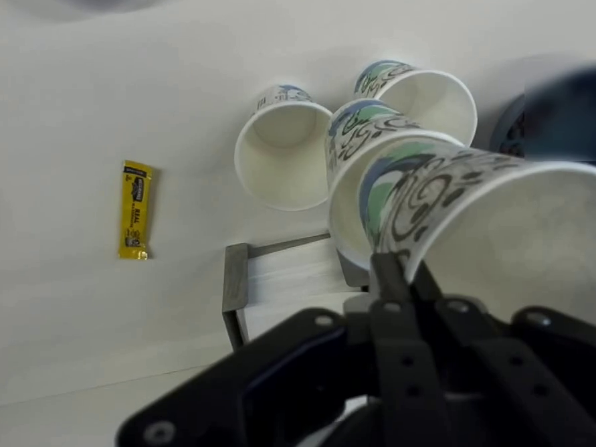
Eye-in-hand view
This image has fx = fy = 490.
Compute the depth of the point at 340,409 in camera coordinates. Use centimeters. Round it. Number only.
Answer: 12
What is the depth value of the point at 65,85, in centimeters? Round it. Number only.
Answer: 43
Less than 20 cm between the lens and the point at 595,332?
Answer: Yes
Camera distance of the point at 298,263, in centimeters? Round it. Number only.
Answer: 51
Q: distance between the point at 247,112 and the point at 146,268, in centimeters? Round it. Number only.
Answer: 21
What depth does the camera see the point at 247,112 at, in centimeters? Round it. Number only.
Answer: 46
